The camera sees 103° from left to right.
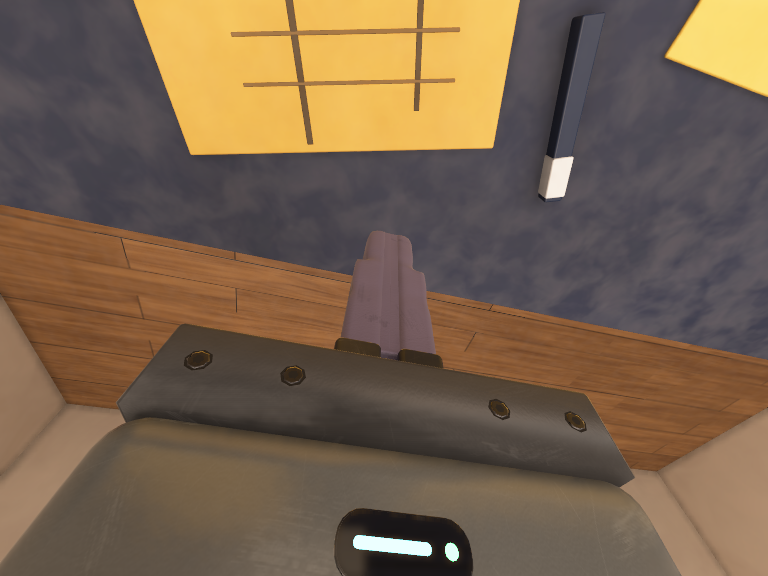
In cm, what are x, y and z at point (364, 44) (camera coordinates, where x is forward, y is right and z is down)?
(25.4, -1.6, -20.2)

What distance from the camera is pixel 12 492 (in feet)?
4.635

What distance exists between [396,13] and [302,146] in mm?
132

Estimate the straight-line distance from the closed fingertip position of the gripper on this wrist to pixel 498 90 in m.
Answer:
0.227

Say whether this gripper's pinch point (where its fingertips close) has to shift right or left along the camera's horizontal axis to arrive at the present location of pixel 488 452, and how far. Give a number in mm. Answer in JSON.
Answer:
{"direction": "right", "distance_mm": 19}

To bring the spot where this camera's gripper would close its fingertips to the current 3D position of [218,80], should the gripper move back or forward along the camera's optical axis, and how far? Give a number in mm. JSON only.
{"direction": "forward", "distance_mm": 114}

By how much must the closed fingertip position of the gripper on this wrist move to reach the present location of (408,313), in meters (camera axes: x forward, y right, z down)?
(-0.055, 0.008, 0.023)

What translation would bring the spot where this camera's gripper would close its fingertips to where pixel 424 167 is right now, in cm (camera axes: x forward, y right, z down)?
(16.4, 4.2, -11.0)

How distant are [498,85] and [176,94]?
0.939 feet

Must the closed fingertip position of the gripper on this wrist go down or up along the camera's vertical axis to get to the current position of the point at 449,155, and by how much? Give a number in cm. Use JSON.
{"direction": "up", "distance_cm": 11.9}

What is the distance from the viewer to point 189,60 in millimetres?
258

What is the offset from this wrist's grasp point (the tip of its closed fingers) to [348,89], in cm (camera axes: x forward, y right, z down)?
(11.9, -3.2, -16.1)

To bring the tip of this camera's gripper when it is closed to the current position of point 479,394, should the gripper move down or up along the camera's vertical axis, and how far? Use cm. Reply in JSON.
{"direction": "down", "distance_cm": 3.8}

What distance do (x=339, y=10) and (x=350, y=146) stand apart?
0.325ft

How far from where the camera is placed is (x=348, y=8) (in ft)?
0.789

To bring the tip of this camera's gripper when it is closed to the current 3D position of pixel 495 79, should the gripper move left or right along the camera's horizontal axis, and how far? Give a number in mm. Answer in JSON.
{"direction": "right", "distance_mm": 98}

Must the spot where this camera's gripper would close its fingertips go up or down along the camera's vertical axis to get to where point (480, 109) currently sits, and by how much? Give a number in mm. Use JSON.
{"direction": "up", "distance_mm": 150}

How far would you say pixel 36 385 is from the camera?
1538 mm

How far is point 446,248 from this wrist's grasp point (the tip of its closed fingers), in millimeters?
236

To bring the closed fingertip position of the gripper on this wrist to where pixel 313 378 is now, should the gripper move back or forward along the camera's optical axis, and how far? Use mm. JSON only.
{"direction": "back", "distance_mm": 92}
